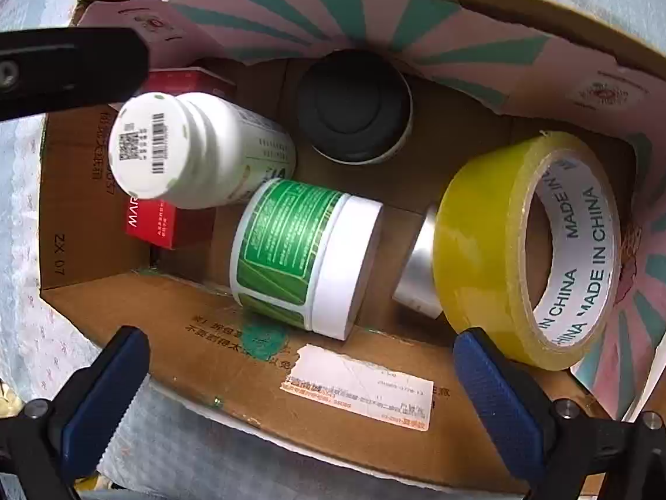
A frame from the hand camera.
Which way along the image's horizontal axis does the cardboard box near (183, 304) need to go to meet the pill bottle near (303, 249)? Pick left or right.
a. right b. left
a.

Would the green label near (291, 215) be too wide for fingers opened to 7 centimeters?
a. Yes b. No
b.

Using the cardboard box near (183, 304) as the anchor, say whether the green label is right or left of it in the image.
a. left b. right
b.

